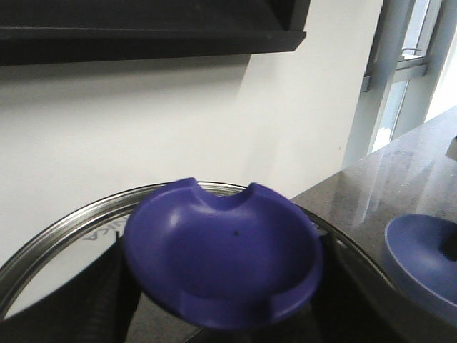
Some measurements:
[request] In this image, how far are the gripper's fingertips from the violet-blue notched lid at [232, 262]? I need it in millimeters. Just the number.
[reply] 6
